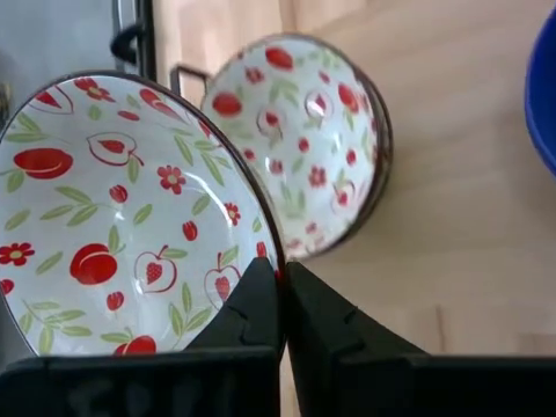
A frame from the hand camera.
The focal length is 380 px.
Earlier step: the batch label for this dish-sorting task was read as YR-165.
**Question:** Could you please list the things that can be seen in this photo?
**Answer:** The photo shows a patterned bowl held by a black gripper, more patterned bowls stacked behind it, part of a blue object, a wooden surface and part of a grey area with a black edge.

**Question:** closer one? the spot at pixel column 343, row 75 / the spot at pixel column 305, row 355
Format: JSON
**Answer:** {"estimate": "spot at pixel column 305, row 355"}

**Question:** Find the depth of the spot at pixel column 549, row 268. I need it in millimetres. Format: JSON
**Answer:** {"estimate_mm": 224}

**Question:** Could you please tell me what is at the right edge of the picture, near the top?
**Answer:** It is part of a rounded blue object that looks like a bowl.

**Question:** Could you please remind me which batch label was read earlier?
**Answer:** The batch label read earlier was YR-165.

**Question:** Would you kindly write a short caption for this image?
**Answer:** A black gripper holds a dish decorated with red fruit, flowers and green leaves above a light wooden surface.

